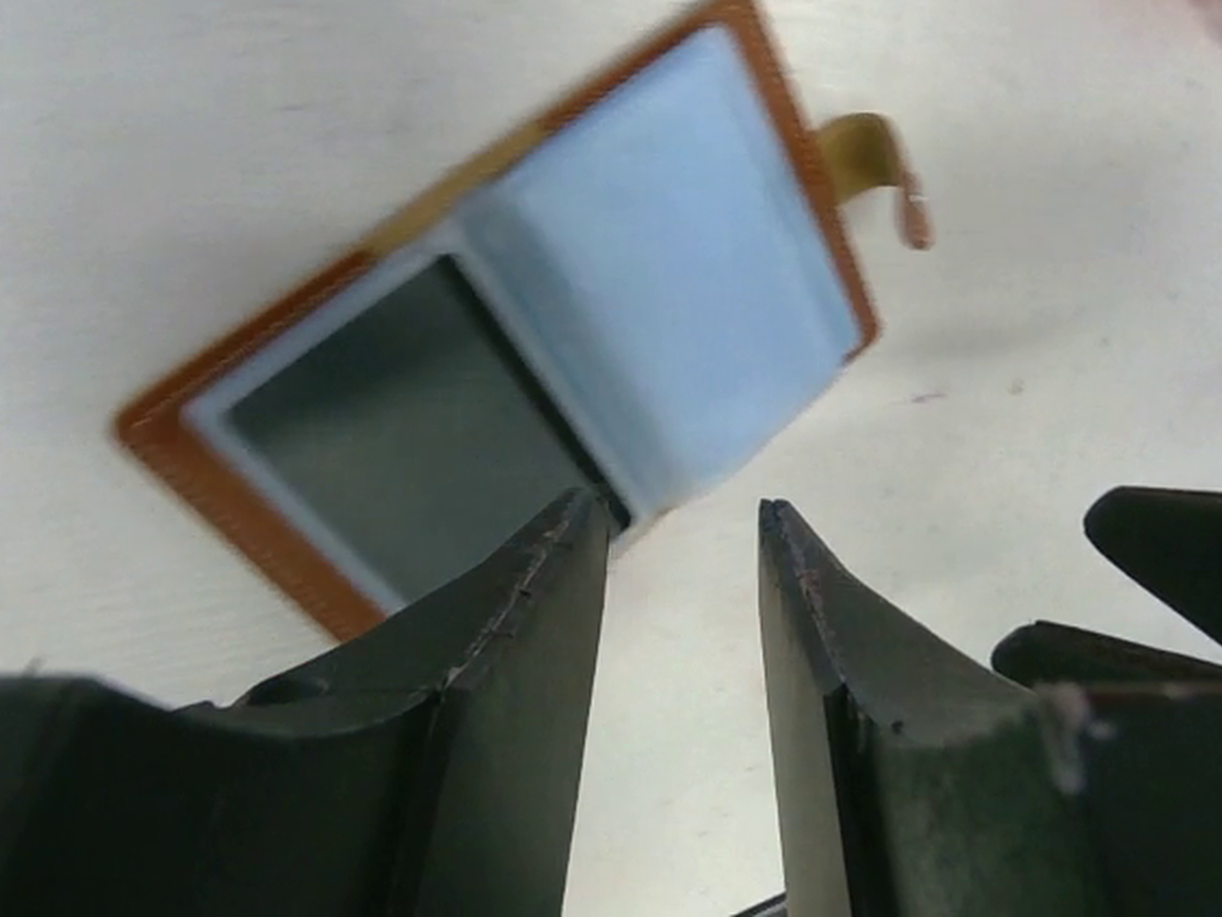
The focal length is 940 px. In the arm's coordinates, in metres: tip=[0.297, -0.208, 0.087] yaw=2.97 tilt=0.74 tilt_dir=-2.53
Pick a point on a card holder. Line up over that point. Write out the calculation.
Card holder: at (577, 330)
Spot straight below the gripper: (513, 379)
Gap right in the picture: about 0.015 m
Gap up in the picture: about 0.009 m
Picture right, in the arm's axes = (cos(yaw), sin(yaw)) = (cos(2.97), sin(2.97)) = (-0.985, 0.171)
Picture up, in the arm's axes = (-sin(yaw), cos(yaw)) = (-0.171, -0.985)
Move = gap right * picture right + gap up * picture up = 0.015 * (-0.985, 0.171) + 0.009 * (-0.171, -0.985) = (-0.016, -0.006) m
Goal = tip + move = (0.297, -0.208) + (-0.016, -0.006) = (0.281, -0.214) m
Distance to move = sqrt((-0.016)^2 + (-0.006)^2) = 0.017 m
Already lined up (within 0.02 m)? 0.017 < 0.02, so yes
